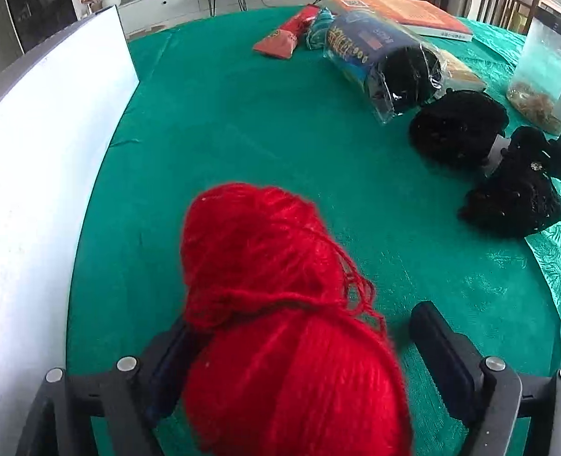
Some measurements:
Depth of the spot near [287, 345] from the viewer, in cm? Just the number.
6.9
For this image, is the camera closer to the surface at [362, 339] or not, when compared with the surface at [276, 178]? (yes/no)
Yes.
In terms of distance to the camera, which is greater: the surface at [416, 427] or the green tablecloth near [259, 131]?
green tablecloth near [259, 131]
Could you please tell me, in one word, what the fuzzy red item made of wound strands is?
Yarn
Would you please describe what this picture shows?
A black two-fingered gripper is positioned around red yarn on a green-covered table, with black yarn, a packaged item and other objects farther back and a white surface along the left side.
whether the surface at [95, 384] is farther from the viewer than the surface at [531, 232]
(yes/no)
No.
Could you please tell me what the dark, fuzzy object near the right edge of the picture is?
It is a bundle of black yarn.
